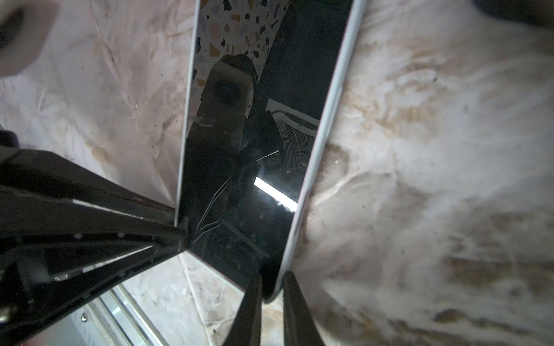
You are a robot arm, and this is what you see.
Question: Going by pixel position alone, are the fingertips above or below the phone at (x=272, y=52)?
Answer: Below.

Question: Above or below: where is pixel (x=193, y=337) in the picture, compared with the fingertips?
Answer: Below.

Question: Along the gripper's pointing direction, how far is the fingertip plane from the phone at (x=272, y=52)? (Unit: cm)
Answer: Approximately 3.8 cm.

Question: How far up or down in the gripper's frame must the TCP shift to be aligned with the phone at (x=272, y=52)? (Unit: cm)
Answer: Up 9.3 cm.

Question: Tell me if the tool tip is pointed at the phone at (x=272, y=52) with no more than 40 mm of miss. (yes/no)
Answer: No.

